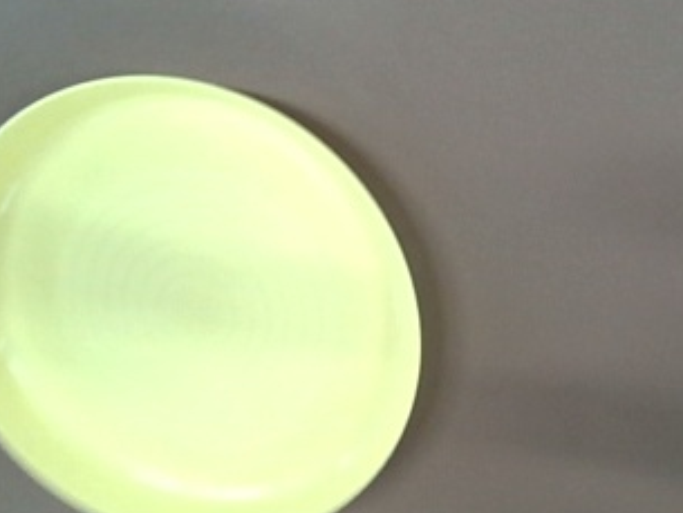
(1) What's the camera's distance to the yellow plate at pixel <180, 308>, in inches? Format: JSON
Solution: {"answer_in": 13.4}
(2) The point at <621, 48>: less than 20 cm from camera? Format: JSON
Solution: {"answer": false}
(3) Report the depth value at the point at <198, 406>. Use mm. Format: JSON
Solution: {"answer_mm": 351}
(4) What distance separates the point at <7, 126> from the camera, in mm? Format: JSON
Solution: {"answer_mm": 329}
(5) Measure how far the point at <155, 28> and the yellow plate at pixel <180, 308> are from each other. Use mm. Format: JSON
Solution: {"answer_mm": 102}
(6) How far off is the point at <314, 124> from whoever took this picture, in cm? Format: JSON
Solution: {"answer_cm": 31.1}
